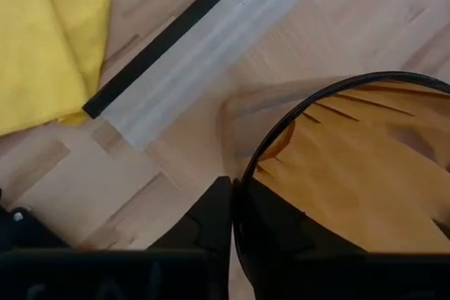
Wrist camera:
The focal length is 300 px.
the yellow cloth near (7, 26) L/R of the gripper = Left.
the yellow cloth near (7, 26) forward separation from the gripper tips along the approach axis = 25.1cm.
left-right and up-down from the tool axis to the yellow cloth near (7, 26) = Left: 23.0cm and up: 6.1cm.
